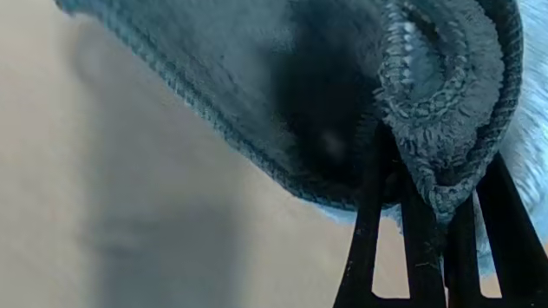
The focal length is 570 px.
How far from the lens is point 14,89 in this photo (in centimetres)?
31.9

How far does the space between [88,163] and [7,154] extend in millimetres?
42

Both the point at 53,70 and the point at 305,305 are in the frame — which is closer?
the point at 53,70

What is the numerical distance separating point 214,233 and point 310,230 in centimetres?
5.7

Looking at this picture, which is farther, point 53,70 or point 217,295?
point 217,295

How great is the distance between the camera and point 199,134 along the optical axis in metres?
0.319

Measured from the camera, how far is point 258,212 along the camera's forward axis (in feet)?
1.109

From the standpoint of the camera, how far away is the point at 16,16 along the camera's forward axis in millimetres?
300

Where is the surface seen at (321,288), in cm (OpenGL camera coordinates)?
(3.1, -8.5, -36.0)

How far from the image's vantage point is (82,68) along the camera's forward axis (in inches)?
12.16

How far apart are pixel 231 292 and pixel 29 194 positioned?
127mm

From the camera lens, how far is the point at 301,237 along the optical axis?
343 mm

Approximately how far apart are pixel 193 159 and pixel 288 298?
0.365ft

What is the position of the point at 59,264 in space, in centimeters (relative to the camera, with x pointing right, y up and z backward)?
(-12.5, -6.6, -36.8)

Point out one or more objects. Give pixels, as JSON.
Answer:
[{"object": "fluffy blue-grey microfibre cloth", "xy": [433, 50]}]

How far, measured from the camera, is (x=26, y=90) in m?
0.318

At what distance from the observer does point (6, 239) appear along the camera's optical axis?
0.363 m
